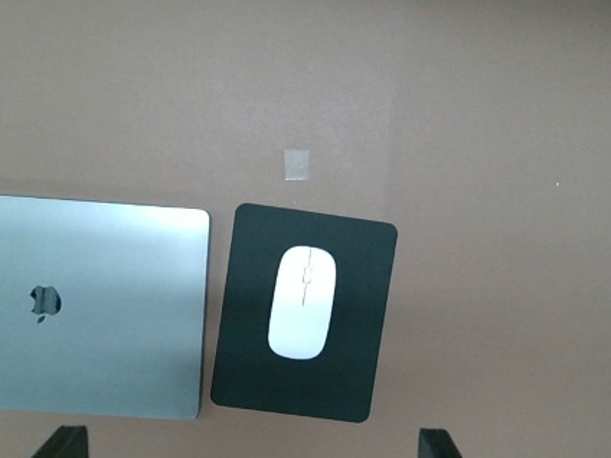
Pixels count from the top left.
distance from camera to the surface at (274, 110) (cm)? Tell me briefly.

54.8 cm.

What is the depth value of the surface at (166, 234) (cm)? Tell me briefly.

53.8 cm.

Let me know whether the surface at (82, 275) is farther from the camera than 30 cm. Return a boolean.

True

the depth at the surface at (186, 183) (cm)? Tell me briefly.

It's about 54.7 cm away.

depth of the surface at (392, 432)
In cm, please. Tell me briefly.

57.8 cm or so.

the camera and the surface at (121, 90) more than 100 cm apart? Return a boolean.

False

